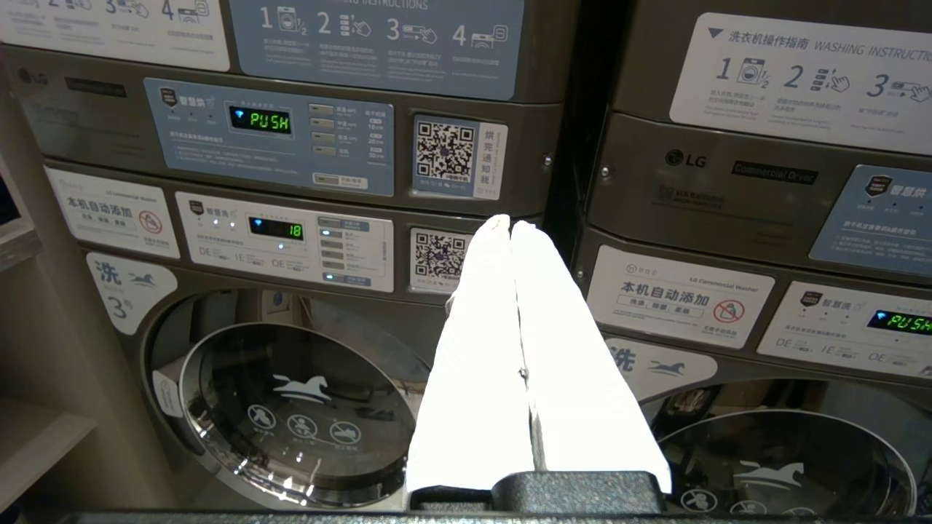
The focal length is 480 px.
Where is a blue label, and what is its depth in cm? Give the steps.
Pixel: (419, 46)
Edges: (238, 49), (518, 49)
Size in the image = 518 - 238 = 280 px
Physical size ≈ 28.0 cm
Distance from the camera = focal length · physical size / size in the image = 480 · 28.0 / 280 = 48.0 cm
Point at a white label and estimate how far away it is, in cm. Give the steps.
Pixel: (684, 300)
Edges: (591, 282), (758, 314)
Size in the image = √((758 - 591)² + (314 - 282)²) = 170 px
Physical size ≈ 19.2 cm
Distance from the camera = focal length · physical size / size in the image = 480 · 19.2 / 170 = 54.2 cm
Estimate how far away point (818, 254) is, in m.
0.50
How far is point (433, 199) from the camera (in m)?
0.55
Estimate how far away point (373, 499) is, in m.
0.88
